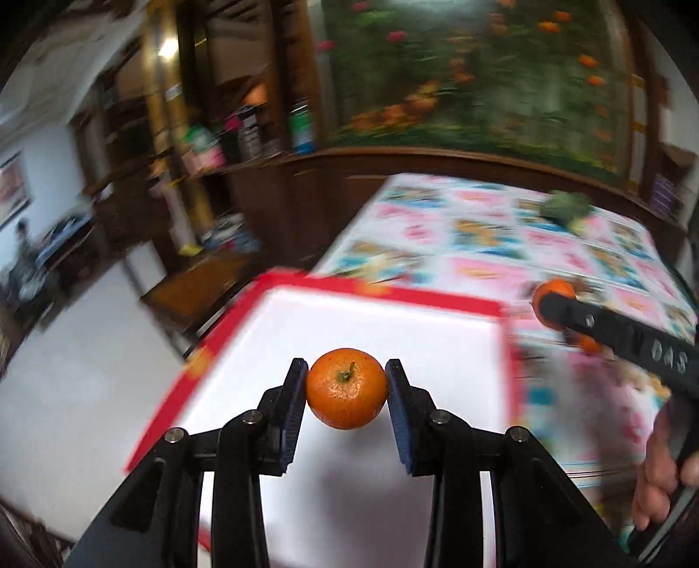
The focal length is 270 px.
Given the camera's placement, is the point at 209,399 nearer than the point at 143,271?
Yes

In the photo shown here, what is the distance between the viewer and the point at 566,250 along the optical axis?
0.36 metres

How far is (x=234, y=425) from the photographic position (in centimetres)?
6.6

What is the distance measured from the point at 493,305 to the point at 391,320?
4.12 inches

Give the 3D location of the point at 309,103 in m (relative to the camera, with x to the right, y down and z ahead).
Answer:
(-0.200, -1.036, 1.178)

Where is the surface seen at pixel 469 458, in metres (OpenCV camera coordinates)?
(0.031, 0.041, 0.055)

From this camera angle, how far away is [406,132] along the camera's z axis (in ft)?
3.89

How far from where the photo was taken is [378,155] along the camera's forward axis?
4.097 ft

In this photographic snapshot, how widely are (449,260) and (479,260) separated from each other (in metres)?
0.05

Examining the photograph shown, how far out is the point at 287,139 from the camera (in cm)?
135.6

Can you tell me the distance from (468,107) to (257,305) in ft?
4.54

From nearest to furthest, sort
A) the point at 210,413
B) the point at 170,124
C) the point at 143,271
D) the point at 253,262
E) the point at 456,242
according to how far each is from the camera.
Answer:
the point at 210,413
the point at 456,242
the point at 253,262
the point at 170,124
the point at 143,271

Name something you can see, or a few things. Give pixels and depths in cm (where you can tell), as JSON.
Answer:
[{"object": "red-rimmed white box", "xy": [376, 302], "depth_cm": 28.1}, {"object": "stemmed orange", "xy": [346, 389], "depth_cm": 9.8}, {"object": "flower mural", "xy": [472, 74]}]

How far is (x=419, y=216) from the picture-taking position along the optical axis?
18.59 inches

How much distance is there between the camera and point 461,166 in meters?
1.13

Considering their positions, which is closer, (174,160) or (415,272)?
(415,272)

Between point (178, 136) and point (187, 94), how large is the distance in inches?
13.47

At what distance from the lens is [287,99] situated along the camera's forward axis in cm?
124.7
